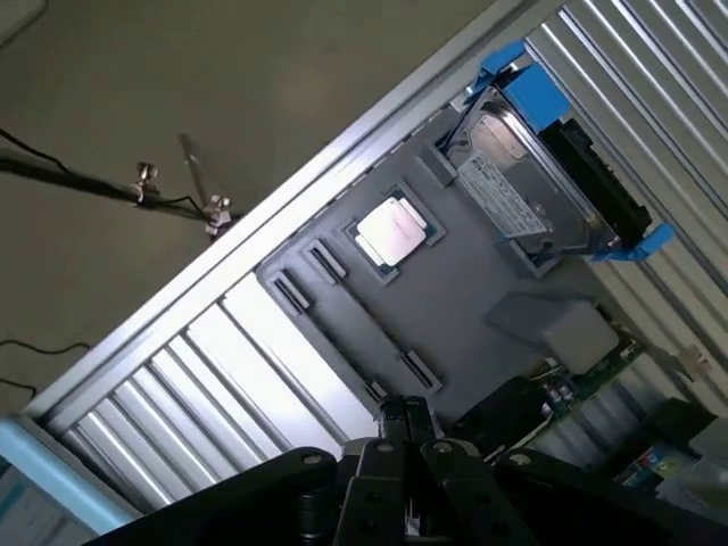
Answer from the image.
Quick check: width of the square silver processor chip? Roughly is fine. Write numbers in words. Forty-eight millimetres
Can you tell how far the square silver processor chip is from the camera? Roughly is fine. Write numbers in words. Three hundred thirty-seven millimetres
